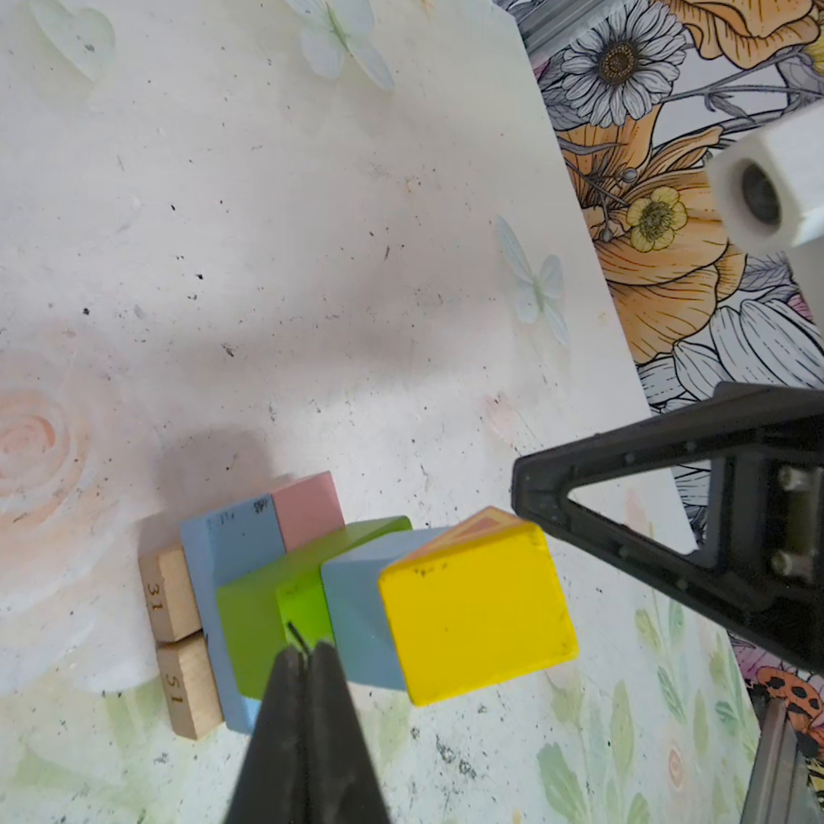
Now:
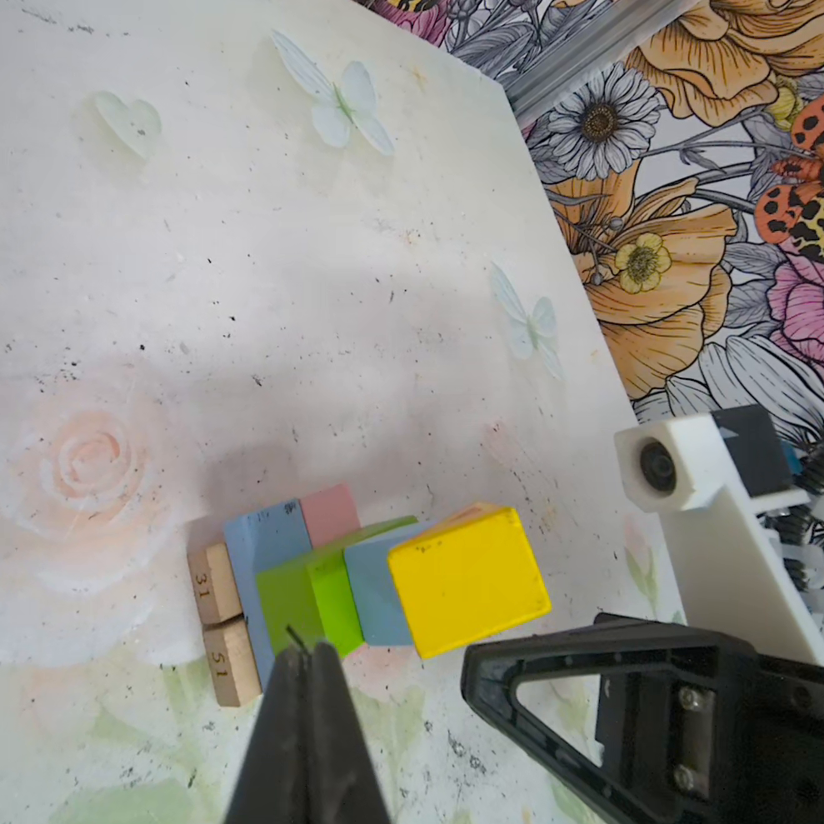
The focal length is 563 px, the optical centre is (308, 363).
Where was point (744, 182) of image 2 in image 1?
hidden
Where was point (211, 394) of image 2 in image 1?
[171, 367]
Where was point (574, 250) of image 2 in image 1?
[584, 203]
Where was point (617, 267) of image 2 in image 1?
[629, 223]
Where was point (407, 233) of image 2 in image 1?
[406, 180]
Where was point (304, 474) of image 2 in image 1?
[280, 459]
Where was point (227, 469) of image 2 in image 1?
[190, 455]
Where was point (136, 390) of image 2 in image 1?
[77, 363]
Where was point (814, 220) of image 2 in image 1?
out of view
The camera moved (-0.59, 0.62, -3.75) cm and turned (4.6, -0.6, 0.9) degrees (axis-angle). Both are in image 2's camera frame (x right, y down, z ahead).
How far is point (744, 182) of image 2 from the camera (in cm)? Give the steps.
Match in image 1: hidden, so can't triangulate
Depth: about 58.8 cm
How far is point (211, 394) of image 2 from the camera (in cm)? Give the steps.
Match in image 1: (171, 367)
Lens distortion: small
With the camera's turn undone = (171, 367) rotated by (-4.6, 0.6, -0.9) degrees = (177, 414)
Parallax in x = 177 - 211 = -34 px
Pixels from centre = 177 - 308 = -131 px
Depth = (focal length * move right - pixels from centre * move ahead) / parallax = (563 * (-0.59) - (-131) * (-3.75)) / (-34) = (-332.17 - 491.25) / (-34) = -823.42 / (-34) = 24.2 cm
